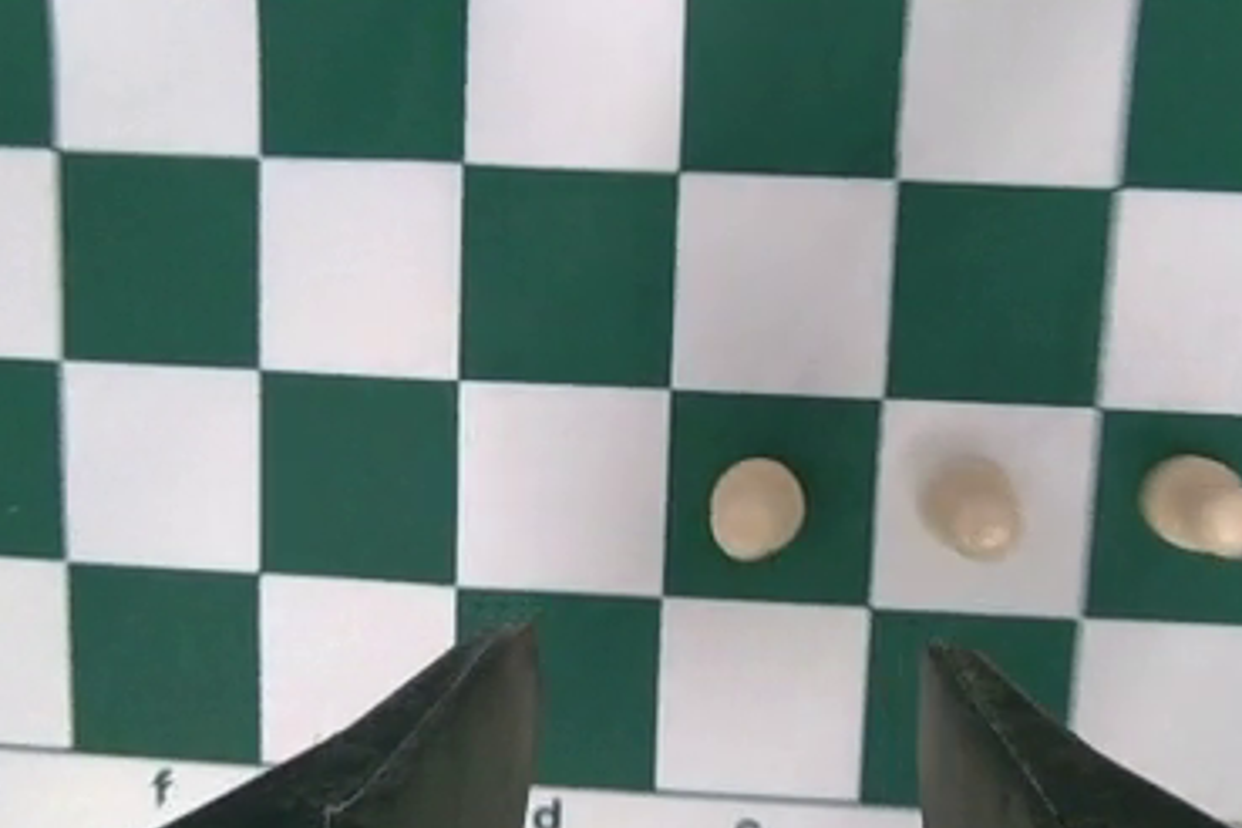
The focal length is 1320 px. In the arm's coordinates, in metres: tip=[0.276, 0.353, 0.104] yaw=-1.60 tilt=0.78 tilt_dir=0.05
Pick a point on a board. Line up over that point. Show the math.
Board: at (166, 210)
Spot straight below the gripper: (768, 567)
Offset right in the image ~ -0.106 m
Offset up in the image ~ 0.062 m
Image right, in the arm's axes = (cos(yaw), sin(yaw)) = (cos(-1.60), sin(-1.60)) = (-0.029, -1.000)
Image up, in the arm's axes = (-sin(yaw), cos(yaw)) = (1.000, -0.029)
Move = offset right * image right + offset up * image up = -0.106 * (-0.029, -1.000) + 0.062 * (1.000, -0.029) = (0.065, 0.104) m
New position = tip + move = (0.276, 0.353) + (0.065, 0.104) = (0.341, 0.457) m
Length of the move = sqrt(0.065**2 + 0.104**2) = 0.123 m
Lined up before moving (within 0.02 m)? 0.123 >= 0.02, so no
